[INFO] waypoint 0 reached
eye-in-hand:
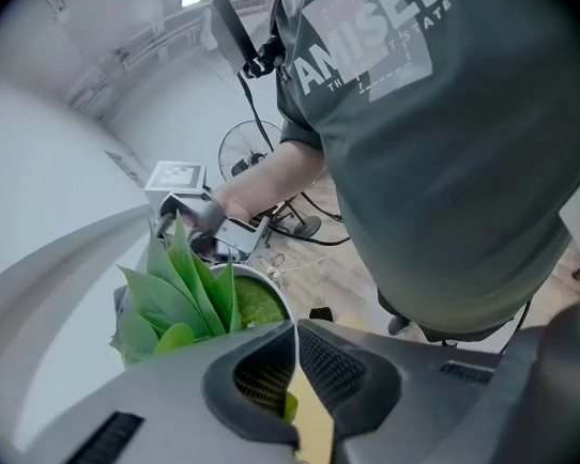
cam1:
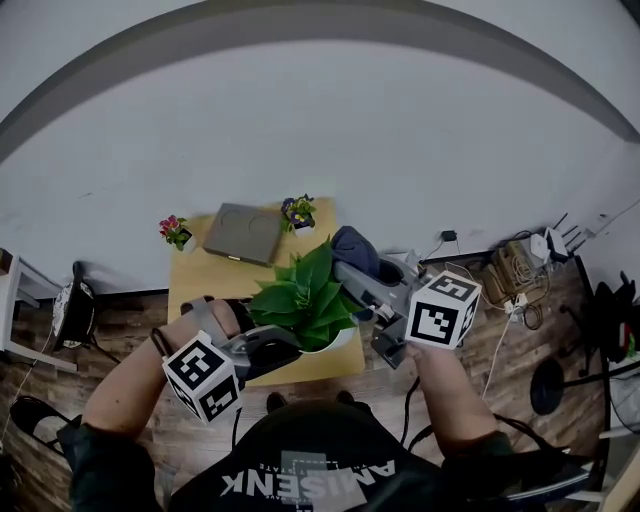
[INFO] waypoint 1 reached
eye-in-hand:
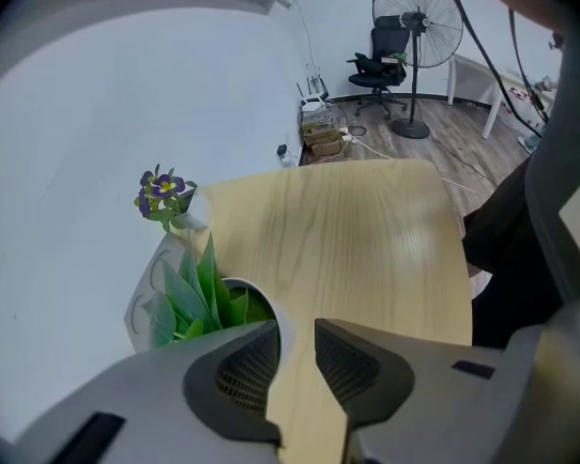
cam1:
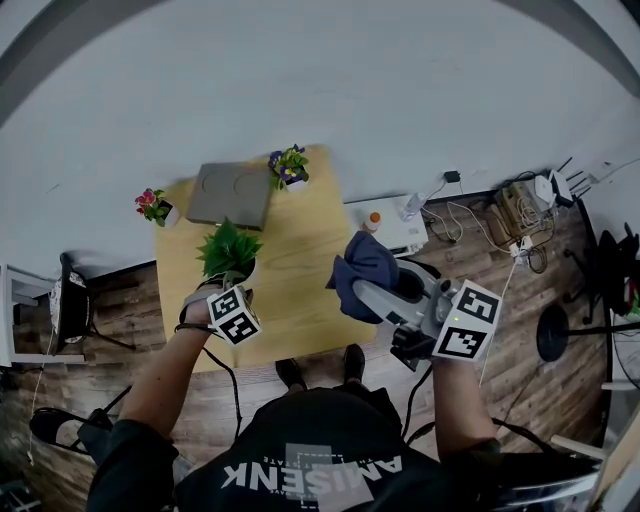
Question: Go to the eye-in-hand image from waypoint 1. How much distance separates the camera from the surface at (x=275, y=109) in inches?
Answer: The camera is 37.7 inches from the surface at (x=275, y=109).

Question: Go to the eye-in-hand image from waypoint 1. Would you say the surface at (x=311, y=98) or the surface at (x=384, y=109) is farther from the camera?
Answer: My answer is the surface at (x=384, y=109).

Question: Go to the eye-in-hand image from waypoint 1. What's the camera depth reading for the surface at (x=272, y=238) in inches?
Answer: It's roughly 10.3 inches from the lens.

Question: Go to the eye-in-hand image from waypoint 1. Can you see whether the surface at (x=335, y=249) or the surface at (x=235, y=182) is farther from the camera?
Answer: That would be the surface at (x=235, y=182).

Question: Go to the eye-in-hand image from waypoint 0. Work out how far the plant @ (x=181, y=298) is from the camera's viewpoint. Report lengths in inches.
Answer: Roughly 4.0 inches.

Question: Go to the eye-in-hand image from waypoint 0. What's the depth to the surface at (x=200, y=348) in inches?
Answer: Its depth is about 2.4 inches.

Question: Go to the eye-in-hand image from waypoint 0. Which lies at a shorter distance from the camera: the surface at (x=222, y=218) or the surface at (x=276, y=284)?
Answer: I'd say the surface at (x=222, y=218).

